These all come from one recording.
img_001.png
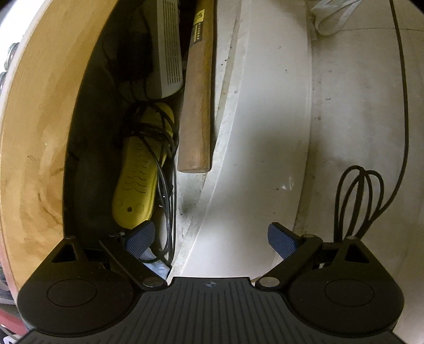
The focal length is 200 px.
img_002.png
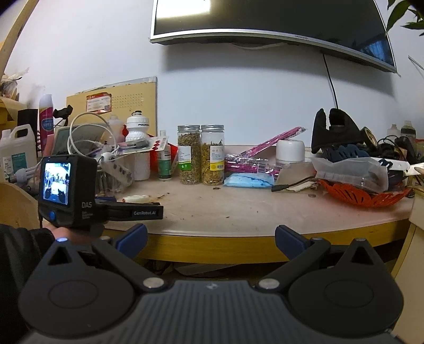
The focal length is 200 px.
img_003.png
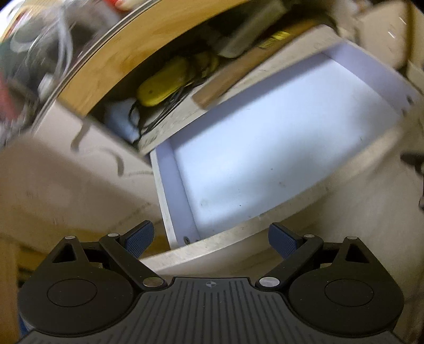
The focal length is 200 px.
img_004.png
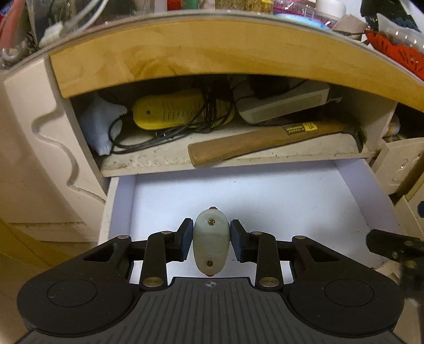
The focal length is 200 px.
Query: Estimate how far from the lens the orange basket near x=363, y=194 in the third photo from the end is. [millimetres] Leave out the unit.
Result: 264
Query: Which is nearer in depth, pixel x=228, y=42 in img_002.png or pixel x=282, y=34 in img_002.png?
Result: pixel x=282, y=34 in img_002.png
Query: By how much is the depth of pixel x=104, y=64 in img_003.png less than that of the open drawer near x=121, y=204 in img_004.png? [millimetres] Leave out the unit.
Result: 79
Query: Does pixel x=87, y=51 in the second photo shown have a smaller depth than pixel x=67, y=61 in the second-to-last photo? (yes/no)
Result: No
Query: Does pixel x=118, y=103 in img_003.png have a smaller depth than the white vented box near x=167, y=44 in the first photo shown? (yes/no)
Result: No
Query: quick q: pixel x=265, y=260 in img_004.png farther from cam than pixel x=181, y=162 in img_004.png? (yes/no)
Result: No
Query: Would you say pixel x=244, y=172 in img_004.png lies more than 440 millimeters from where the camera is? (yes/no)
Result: No
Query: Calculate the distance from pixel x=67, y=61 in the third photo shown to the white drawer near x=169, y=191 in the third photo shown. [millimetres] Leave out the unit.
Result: 246
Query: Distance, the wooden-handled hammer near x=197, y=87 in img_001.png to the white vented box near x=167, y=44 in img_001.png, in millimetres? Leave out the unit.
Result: 88
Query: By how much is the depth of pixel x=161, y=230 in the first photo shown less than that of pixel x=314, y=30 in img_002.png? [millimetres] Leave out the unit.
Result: 207
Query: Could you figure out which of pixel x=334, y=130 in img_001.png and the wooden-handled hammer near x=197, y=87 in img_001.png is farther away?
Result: pixel x=334, y=130 in img_001.png
